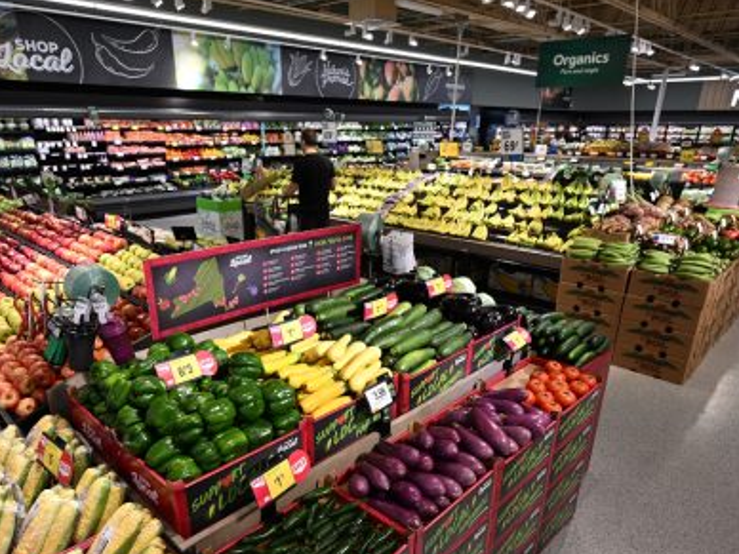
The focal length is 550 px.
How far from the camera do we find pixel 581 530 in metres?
3.04

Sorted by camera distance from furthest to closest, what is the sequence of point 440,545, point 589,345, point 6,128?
1. point 6,128
2. point 589,345
3. point 440,545

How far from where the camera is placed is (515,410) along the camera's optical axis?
239 cm

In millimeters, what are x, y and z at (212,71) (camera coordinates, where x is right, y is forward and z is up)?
(-3736, 13329, 4797)

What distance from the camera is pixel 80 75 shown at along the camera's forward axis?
11238 millimetres

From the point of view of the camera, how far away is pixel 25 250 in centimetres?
481

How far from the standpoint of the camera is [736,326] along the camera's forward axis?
6332mm

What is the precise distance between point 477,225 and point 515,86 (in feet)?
62.6

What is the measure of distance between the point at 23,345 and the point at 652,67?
24.6 meters

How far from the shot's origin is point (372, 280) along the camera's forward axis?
11.6 ft

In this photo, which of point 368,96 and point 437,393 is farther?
point 368,96

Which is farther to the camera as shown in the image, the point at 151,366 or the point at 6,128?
the point at 6,128

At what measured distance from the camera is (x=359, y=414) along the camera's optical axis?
217 centimetres

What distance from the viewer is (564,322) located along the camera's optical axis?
346 centimetres

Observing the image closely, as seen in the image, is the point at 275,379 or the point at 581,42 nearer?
the point at 275,379

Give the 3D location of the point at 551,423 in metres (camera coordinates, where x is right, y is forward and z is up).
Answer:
(0.80, 2.42, -0.66)

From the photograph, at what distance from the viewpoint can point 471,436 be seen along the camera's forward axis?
219 centimetres

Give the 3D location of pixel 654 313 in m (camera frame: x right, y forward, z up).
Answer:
(2.51, 4.96, -0.34)

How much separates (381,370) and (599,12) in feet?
50.3

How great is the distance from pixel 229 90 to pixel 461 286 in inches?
462

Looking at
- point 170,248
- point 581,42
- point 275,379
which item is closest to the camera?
point 275,379

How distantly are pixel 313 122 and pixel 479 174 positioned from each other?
8030 mm

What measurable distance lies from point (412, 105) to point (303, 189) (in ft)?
46.8
